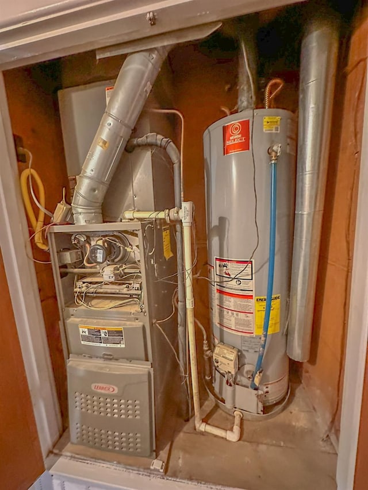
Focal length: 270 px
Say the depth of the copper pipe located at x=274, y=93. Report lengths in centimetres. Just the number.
129.0
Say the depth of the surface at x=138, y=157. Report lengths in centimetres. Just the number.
135.5
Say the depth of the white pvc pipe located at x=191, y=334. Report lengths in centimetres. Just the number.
132.1
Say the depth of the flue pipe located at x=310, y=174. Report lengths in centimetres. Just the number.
124.4
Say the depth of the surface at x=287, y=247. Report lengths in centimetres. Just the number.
137.9
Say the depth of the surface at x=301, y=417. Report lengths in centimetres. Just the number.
150.4
